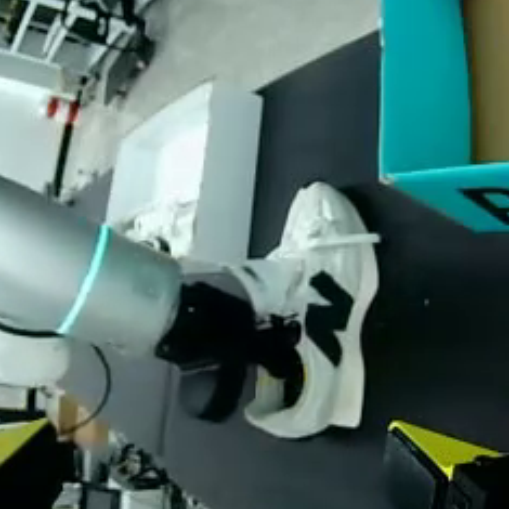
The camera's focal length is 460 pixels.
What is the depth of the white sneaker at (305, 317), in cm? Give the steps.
Actual size ≈ 27.7 cm
Endpoints: (305, 189), (305, 436)
Apparent size = 436 - 189 = 247 px
Distance = focal length · actual size / apparent size = 460 · 27.7 / 247 = 51.6 cm
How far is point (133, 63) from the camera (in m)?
3.537
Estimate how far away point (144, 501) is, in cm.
194.3
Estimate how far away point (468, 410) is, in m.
0.370
